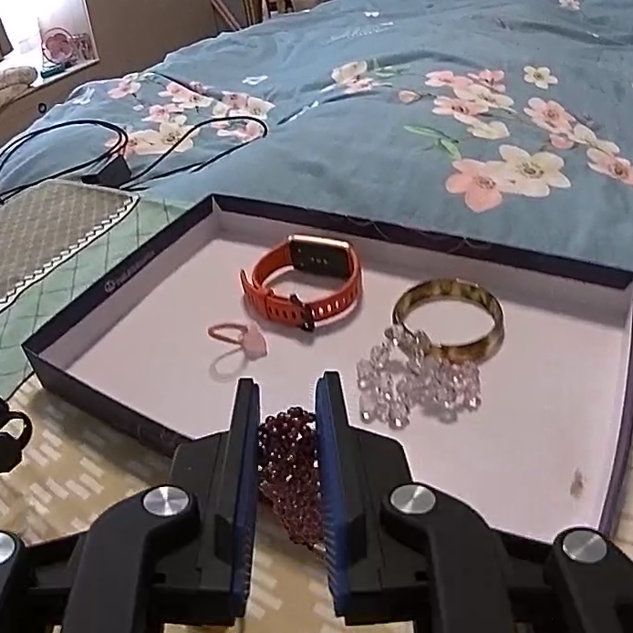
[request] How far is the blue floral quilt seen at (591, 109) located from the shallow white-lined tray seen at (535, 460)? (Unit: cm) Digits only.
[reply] 71.1
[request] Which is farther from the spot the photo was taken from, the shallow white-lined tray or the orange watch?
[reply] orange watch
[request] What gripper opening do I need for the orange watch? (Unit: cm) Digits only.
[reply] 6.9
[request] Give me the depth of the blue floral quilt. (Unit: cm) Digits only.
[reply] 74.5
